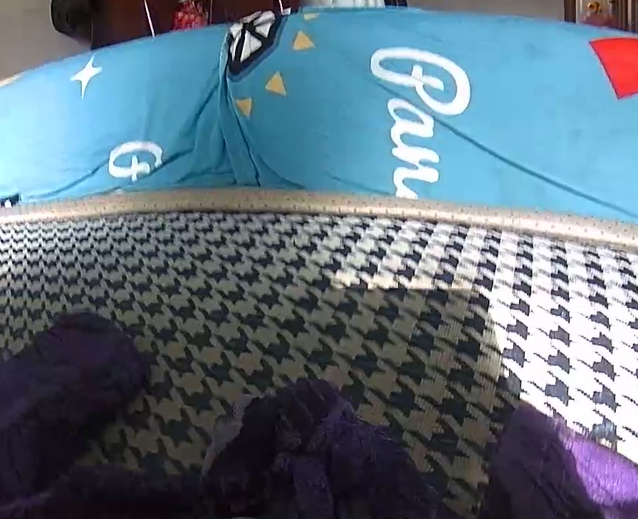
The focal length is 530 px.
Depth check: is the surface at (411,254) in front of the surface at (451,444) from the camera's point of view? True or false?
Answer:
False.
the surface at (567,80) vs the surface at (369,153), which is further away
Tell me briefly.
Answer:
The farther one is the surface at (369,153).
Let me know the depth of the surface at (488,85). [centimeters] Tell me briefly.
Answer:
It's about 41.0 centimetres away.
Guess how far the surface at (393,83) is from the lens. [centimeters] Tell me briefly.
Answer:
It's roughly 43.4 centimetres from the lens.
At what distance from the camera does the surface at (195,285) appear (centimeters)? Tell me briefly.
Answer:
That's 35.7 centimetres.
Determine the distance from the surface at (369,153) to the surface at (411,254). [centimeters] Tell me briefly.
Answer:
About 12.7 centimetres.
